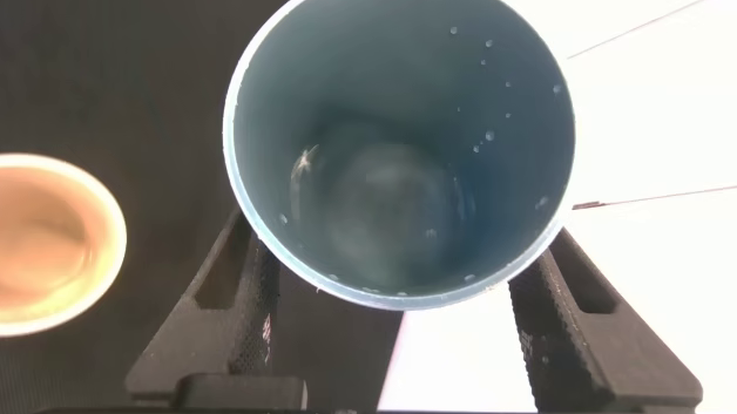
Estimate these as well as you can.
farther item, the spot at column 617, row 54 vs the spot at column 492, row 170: the spot at column 617, row 54
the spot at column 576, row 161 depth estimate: 2.9 inches
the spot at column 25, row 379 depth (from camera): 9.4 inches
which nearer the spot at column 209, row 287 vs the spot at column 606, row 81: the spot at column 209, row 287
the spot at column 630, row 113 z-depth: 15.0 inches
